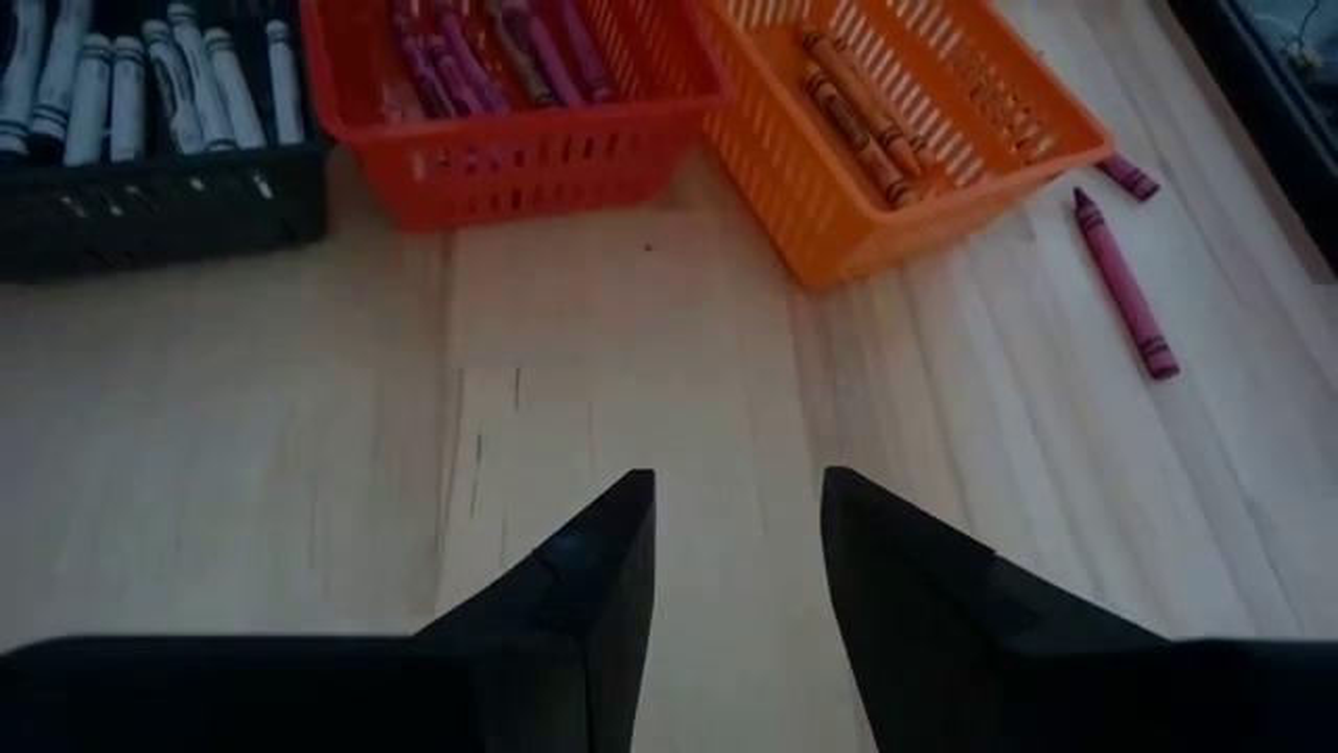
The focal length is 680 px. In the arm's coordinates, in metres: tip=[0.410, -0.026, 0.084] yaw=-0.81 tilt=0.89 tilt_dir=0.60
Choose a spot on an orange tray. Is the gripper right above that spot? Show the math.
Orange tray: at (1010, 132)
Going straight down, the gripper lands at: (652, 603)
Offset right in the picture ≈ 0.127 m
Offset up in the picture ≈ 0.171 m
Picture right, in the arm's axes = (cos(yaw), sin(yaw)) = (cos(-0.81), sin(-0.81)) = (0.689, -0.724)
Picture up, in the arm's axes = (-sin(yaw), cos(yaw)) = (0.724, 0.689)
Move = offset right × picture right + offset up × picture up = 0.127 × (0.689, -0.724) + 0.171 × (0.724, 0.689) = (0.211, 0.026) m
Target = tip + move = (0.410, -0.026) + (0.211, 0.026) = (0.621, 0.000) m
Length of the move = √(0.211² + 0.026²) = 0.213 m
Lined up (within 0.02 m)? 0.213 ≥ 0.02, so no
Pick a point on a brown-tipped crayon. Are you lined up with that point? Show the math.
Brown-tipped crayon: at (858, 93)
Going straight down, the gripper lands at: (652, 603)
Offset right in the picture ≈ 0.082 m
Offset up in the picture ≈ 0.214 m
Picture right, in the arm's axes = (cos(yaw), sin(yaw)) = (cos(-0.81), sin(-0.81)) = (0.689, -0.724)
Picture up, in the arm's axes = (-sin(yaw), cos(yaw)) = (0.724, 0.689)
Move = offset right × picture right + offset up × picture up = 0.082 × (0.689, -0.724) + 0.214 × (0.724, 0.689) = (0.211, 0.088) m
Target = tip + move = (0.410, -0.026) + (0.211, 0.088) = (0.621, 0.062) m
Length of the move = √(0.211² + 0.088²) = 0.229 m
Lined up (within 0.02 m)? 0.229 ≥ 0.02, so no
